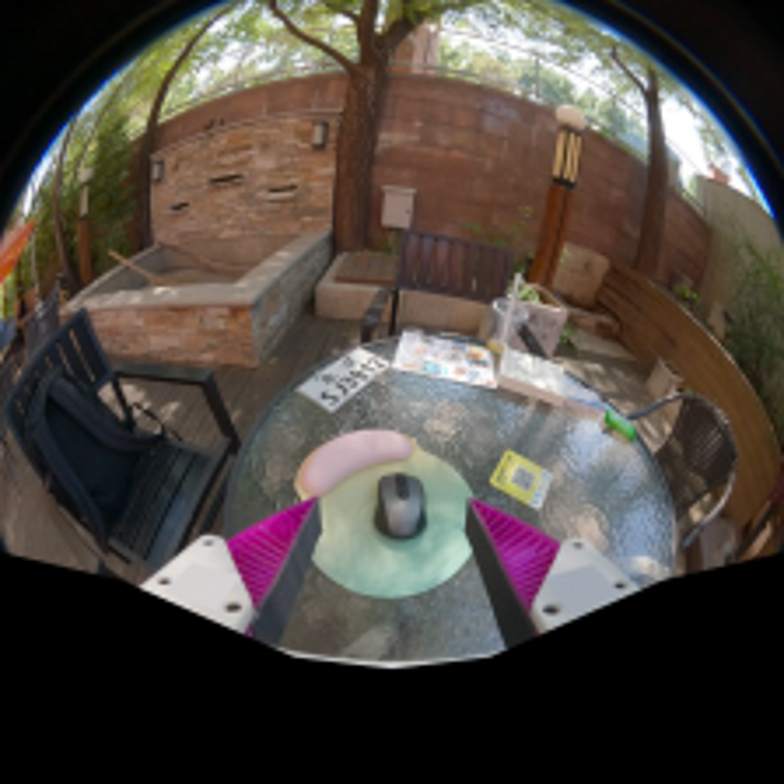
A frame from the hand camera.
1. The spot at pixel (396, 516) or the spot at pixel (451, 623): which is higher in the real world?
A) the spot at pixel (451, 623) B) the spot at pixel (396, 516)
B
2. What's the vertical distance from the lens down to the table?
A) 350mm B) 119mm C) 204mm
A
